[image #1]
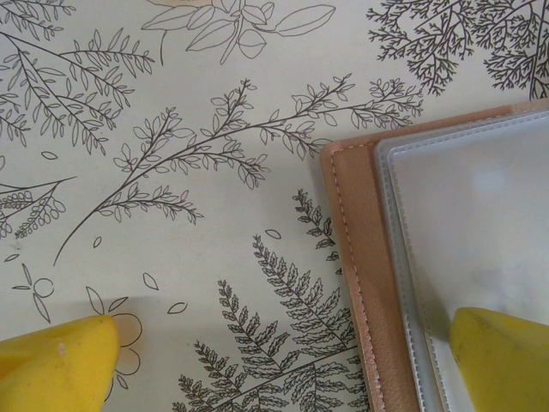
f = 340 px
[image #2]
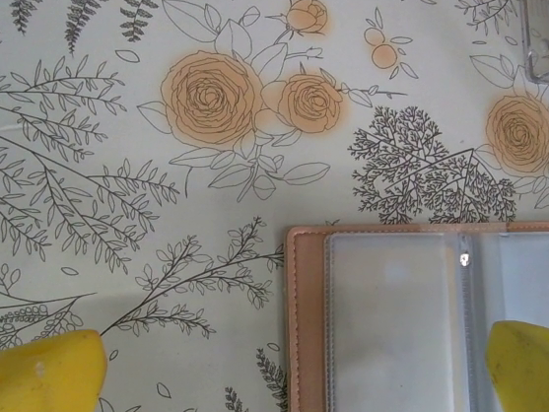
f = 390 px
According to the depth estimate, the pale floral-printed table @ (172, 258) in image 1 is 10.8 cm from the camera.
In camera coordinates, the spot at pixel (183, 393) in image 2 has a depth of 14.2 cm.
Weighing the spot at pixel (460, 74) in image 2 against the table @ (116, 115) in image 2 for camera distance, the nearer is the table @ (116, 115) in image 2.
